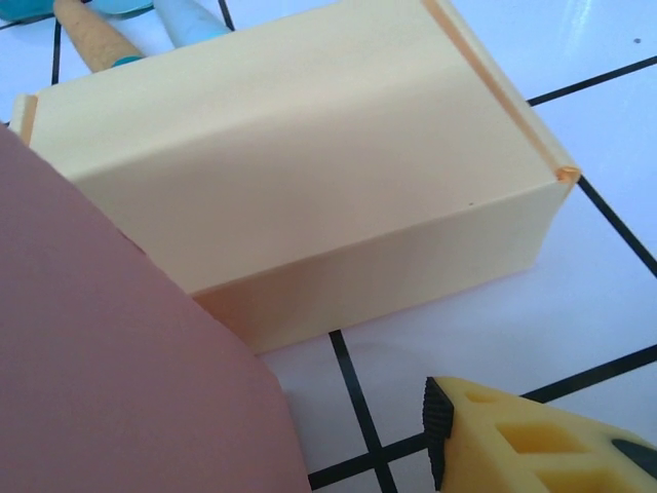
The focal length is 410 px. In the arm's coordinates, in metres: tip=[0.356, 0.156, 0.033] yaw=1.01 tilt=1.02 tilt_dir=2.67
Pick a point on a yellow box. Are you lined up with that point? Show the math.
Yellow box: at (299, 185)
Spot straight below the gripper: (350, 419)
Gap right in the picture ≈ -0.007 m
Gap up in the picture ≈ 0.050 m
Picture right, in the arm's axes = (cos(yaw), sin(yaw)) = (cos(1.01), sin(1.01)) = (0.532, 0.847)
Picture up, in the arm's axes = (-sin(yaw), cos(yaw)) = (-0.847, 0.532)
Move = gap right × picture right + gap up × picture up = -0.007 × (0.532, 0.847) + 0.050 × (-0.847, 0.532) = (-0.046, 0.021) m
Target = tip + move = (0.356, 0.156) + (-0.046, 0.021) = (0.310, 0.177) m
Distance to move = √((-0.046)² + 0.021²) = 0.051 m
Lined up (within 0.02 m)? 0.051 ≥ 0.02, so no
